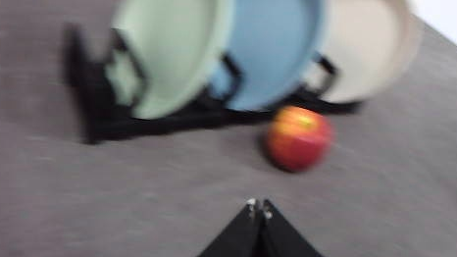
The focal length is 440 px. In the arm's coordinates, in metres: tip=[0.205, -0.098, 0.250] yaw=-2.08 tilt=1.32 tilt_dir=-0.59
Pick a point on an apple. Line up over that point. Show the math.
Apple: at (298, 138)
Spot straight below the gripper: below the picture
Offset right in the picture: about 0.101 m
Offset up in the picture: about 0.304 m
Picture right, in the arm's axes = (cos(yaw), sin(yaw)) = (cos(-2.08), sin(-2.08)) = (-0.487, -0.873)
Picture up, in the arm's axes = (-sin(yaw), cos(yaw)) = (0.873, -0.487)
Move = offset right * picture right + offset up * picture up = 0.101 * (-0.487, -0.873) + 0.304 * (0.873, -0.487) = (0.216, -0.236) m
Goal = tip + move = (0.205, -0.098) + (0.216, -0.236) = (0.421, -0.334) m
Length of the move = sqrt(0.216^2 + (-0.236)^2) = 0.320 m
Lined up already (within 0.02 m)? 0.320 >= 0.02, so no
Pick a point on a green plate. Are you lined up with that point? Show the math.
Green plate: at (172, 17)
Spot straight below the gripper: below the picture
Offset right in the picture: about -0.069 m
Offset up in the picture: about 0.419 m
Picture right, in the arm's axes = (cos(yaw), sin(yaw)) = (cos(-2.08), sin(-2.08)) = (-0.487, -0.873)
Picture up, in the arm's axes = (-sin(yaw), cos(yaw)) = (0.873, -0.487)
Move = offset right * picture right + offset up * picture up = -0.069 * (-0.487, -0.873) + 0.419 * (0.873, -0.487) = (0.399, -0.144) m
Goal = tip + move = (0.205, -0.098) + (0.399, -0.144) = (0.604, -0.242) m
Length of the move = sqrt(0.399^2 + (-0.144)^2) = 0.424 m
Lined up (within 0.02 m)? 0.424 >= 0.02, so no
